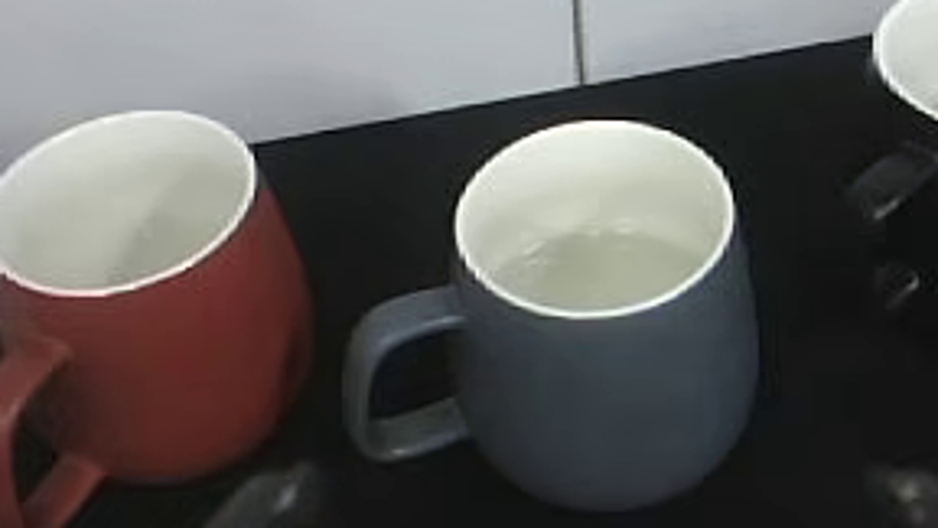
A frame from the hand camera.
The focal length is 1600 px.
<question>If a sideways scanning beam hits the reddish-brown mug after the gray cup, is it travelling toward the right or left?</question>
<answer>left</answer>
<question>Which way should a wrist camera swing, left or right, to re-center its view from the reddish-brown mug to the gray cup?</question>
<answer>right</answer>
